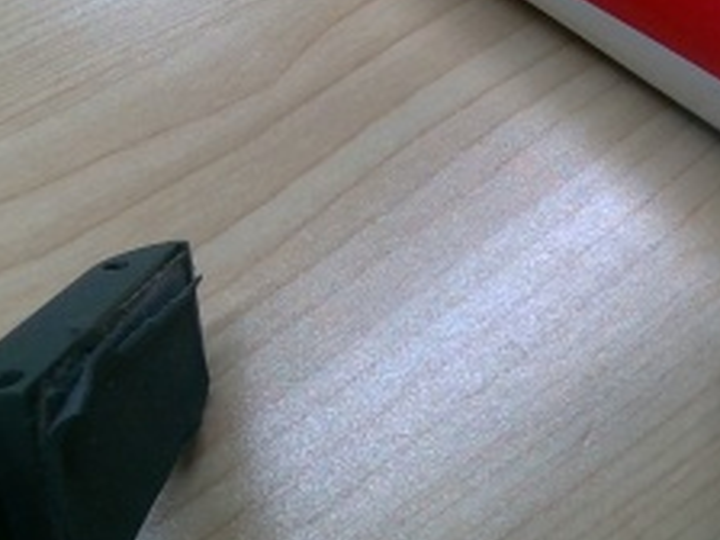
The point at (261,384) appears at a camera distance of 10 centimetres.
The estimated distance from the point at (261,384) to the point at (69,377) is 4 centimetres.
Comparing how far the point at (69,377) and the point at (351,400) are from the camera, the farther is the point at (351,400).
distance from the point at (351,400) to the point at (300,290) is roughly 2 centimetres
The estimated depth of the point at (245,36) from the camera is 13 centimetres.
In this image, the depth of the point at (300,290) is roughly 11 centimetres.
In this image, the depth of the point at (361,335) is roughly 11 centimetres.
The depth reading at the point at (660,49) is 11 centimetres.
